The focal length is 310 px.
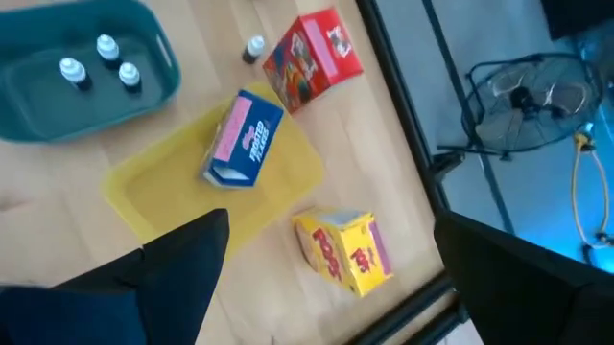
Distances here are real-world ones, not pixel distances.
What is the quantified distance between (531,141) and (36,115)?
1644 millimetres

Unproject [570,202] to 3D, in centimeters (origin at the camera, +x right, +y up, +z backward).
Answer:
(183.9, -21.7, -214.5)

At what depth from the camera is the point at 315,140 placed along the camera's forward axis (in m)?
0.418

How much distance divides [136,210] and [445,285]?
433 millimetres

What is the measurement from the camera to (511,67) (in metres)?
1.567

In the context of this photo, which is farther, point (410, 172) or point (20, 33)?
point (410, 172)

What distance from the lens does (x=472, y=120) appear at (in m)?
1.647

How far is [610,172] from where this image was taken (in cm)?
236.2

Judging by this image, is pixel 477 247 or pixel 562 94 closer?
pixel 477 247

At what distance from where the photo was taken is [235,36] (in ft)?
1.259

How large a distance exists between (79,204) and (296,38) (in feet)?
0.884

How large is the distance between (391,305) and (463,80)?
1.691 m

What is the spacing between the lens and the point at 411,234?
469 millimetres

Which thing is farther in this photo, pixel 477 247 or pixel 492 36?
pixel 492 36

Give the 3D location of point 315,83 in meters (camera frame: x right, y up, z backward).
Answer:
(0.009, 0.088, -0.314)

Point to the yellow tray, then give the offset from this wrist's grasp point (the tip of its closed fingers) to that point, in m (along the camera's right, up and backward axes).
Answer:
(164, 182), offset (-0.164, 0.007, -0.228)

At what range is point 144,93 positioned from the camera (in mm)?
333

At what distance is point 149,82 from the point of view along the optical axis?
0.336 metres
